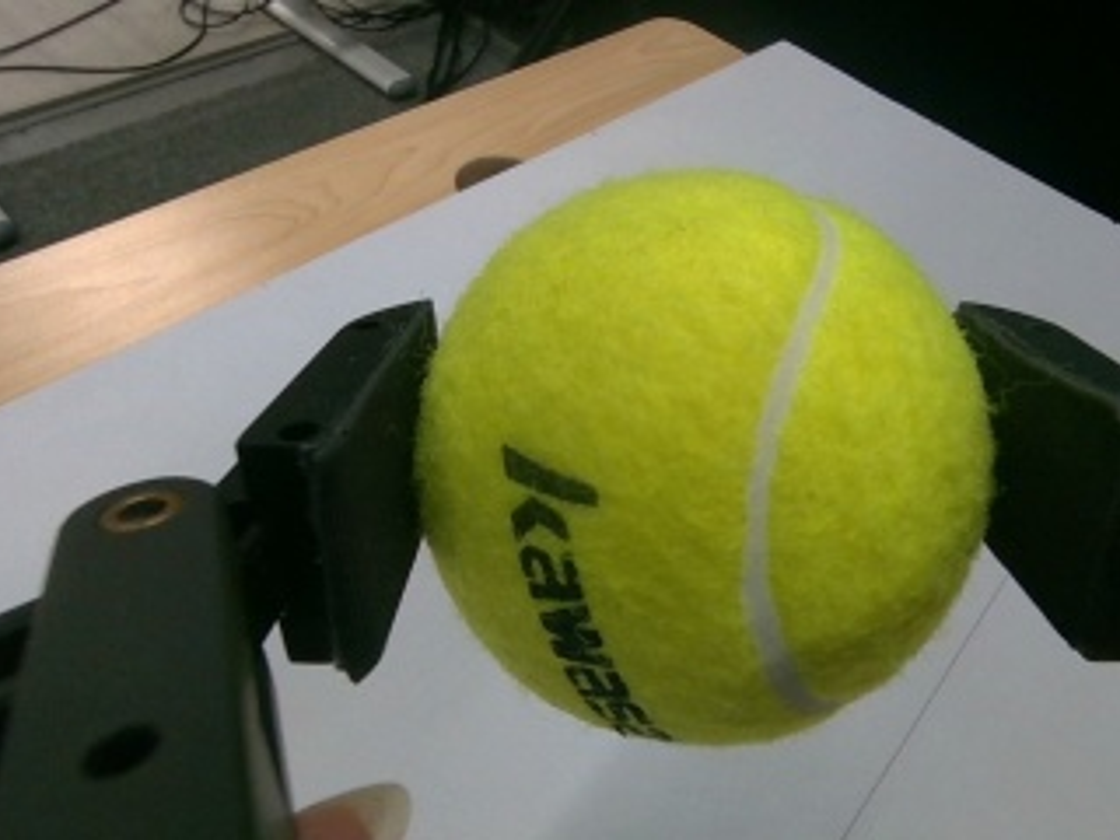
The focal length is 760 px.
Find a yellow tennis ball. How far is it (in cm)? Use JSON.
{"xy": [708, 446], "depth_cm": 7.1}
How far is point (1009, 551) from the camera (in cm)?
9.5
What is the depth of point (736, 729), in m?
0.083
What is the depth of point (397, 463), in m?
0.090
